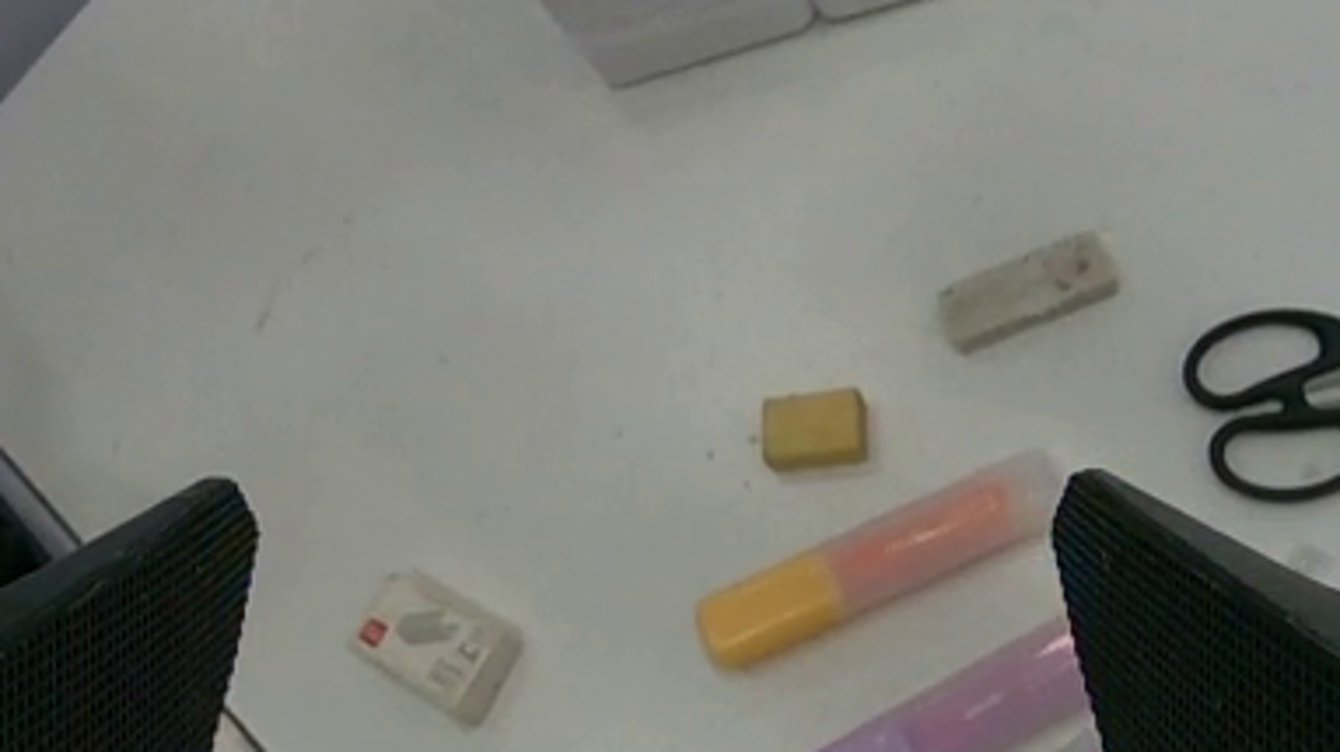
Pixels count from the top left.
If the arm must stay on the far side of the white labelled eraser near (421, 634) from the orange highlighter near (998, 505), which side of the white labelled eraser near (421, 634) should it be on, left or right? left
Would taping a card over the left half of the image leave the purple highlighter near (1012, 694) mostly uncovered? yes
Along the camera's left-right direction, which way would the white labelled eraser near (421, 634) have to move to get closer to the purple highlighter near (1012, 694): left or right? right
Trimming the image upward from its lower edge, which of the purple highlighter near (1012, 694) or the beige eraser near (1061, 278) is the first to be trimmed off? the purple highlighter
